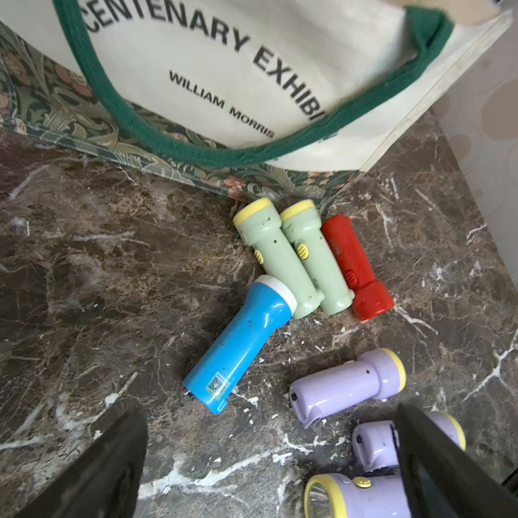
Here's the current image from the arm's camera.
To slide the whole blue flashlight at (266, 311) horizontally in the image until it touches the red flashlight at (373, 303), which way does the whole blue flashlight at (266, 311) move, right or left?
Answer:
right
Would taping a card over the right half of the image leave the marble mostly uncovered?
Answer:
yes
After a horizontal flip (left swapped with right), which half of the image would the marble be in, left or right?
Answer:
right
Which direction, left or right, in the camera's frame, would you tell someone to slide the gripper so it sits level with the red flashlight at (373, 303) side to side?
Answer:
right
